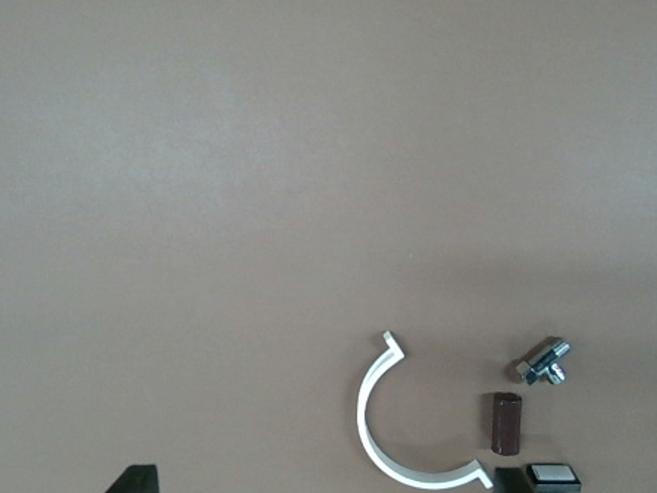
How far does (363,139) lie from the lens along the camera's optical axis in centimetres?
58.3

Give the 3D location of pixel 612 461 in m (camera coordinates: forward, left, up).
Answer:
(0.596, -0.314, -0.238)

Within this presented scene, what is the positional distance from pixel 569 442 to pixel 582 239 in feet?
0.731

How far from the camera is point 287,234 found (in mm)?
594

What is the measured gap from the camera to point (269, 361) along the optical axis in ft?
1.984

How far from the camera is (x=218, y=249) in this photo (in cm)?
59.8

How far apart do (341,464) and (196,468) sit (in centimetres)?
16.0

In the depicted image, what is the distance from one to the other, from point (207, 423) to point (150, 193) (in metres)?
0.250

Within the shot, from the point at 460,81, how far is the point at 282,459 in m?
0.439

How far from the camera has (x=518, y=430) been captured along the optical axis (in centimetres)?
57.5

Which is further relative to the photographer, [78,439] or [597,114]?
[78,439]

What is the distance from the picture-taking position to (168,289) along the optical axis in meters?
0.604

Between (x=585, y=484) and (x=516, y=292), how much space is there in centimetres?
23.4

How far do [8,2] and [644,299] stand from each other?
0.711 m

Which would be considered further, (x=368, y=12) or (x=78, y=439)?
(x=78, y=439)

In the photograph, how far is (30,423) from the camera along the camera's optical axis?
0.622 metres

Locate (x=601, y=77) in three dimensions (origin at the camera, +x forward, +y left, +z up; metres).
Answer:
(0.567, -0.275, 0.170)

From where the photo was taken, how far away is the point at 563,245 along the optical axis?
1.906 feet

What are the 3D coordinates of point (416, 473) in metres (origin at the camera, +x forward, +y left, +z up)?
(0.601, -0.096, -0.247)

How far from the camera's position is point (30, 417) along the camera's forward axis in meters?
0.622
